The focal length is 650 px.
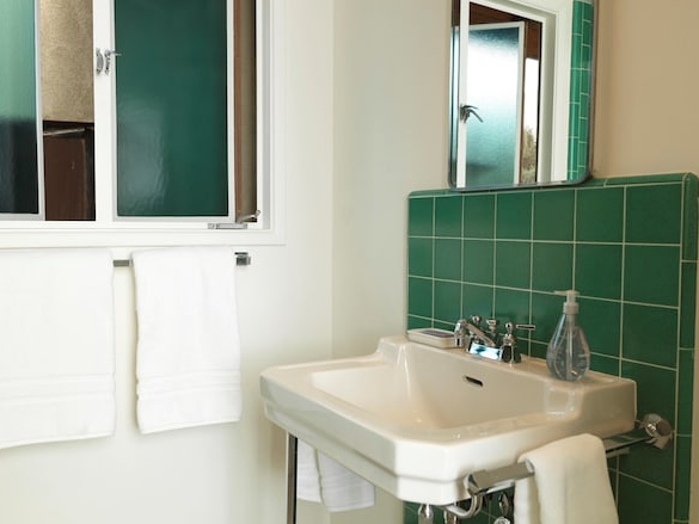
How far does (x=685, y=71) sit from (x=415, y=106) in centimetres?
72

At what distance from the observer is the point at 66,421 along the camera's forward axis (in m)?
1.57

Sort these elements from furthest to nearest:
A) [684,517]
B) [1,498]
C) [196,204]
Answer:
1. [196,204]
2. [1,498]
3. [684,517]

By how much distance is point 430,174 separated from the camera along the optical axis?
1645 millimetres

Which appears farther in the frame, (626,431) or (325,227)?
(325,227)

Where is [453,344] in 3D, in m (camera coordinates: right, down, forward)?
(0.23, 0.19, 1.47)

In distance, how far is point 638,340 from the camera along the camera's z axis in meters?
1.14

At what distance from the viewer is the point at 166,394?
1.69 meters

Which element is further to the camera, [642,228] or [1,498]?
[1,498]

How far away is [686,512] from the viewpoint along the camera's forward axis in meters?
1.09

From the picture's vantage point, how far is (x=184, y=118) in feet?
6.17

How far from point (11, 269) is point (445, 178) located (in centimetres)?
105

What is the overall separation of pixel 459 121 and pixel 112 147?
92 cm

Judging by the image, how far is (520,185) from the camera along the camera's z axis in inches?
54.0

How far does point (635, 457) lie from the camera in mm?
1164

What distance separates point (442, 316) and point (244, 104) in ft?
2.98

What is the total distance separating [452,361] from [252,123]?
3.29 ft

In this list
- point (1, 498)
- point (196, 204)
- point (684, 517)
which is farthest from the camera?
point (196, 204)

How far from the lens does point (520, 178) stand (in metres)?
1.38

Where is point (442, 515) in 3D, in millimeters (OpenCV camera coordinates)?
(228, 621, 1604)

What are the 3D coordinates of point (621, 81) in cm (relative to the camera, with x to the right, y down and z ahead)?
(49, -33, 118)

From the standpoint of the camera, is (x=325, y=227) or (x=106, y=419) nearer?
(x=106, y=419)

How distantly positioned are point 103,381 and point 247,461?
0.53m
